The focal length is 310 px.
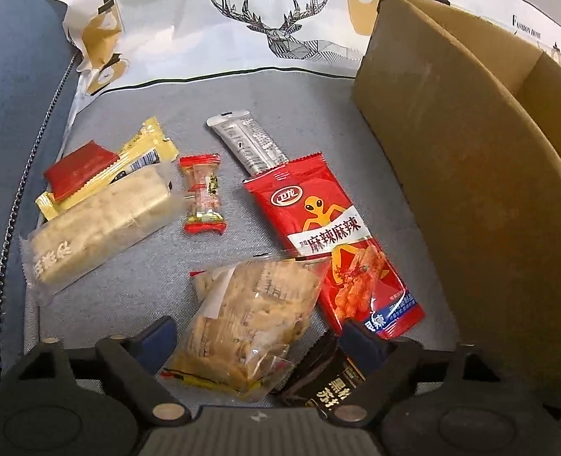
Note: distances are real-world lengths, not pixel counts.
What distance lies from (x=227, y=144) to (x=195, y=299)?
0.134 m

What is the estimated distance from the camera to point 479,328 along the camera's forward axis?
16.8 cm

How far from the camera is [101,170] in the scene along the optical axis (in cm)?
19.3

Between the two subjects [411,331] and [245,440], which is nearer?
[245,440]

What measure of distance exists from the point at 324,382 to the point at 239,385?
5.1 centimetres

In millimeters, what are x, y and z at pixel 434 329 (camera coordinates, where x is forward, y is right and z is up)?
(187, 108, -68)

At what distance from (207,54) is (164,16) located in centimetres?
11.6

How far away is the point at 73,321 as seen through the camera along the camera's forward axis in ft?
0.536

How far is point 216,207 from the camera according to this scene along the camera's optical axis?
0.208 meters

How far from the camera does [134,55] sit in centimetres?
31.1

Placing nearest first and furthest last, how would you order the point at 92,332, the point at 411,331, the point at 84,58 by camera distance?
the point at 92,332 < the point at 411,331 < the point at 84,58

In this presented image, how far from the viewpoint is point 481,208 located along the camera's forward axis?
163mm

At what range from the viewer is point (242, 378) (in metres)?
0.121

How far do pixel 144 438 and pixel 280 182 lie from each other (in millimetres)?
181

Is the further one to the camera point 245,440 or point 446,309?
point 446,309

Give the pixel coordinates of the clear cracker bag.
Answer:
[247,327]

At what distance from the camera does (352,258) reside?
0.646 ft

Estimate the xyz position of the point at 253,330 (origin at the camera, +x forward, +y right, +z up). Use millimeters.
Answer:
(128, -12, -44)
